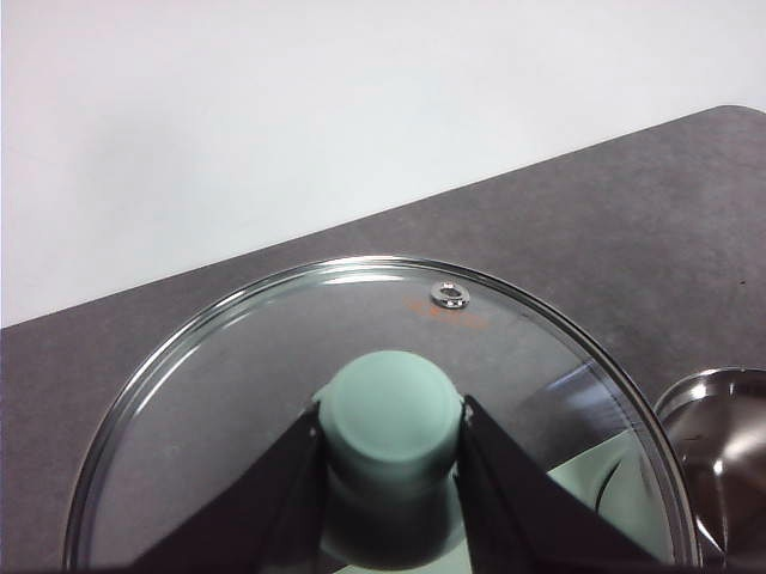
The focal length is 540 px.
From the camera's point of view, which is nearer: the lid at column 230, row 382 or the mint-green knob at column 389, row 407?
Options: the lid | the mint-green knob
the mint-green knob
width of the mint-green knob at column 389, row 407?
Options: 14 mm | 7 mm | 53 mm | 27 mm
27 mm
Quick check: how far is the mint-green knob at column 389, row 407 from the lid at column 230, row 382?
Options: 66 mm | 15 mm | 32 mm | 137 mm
66 mm
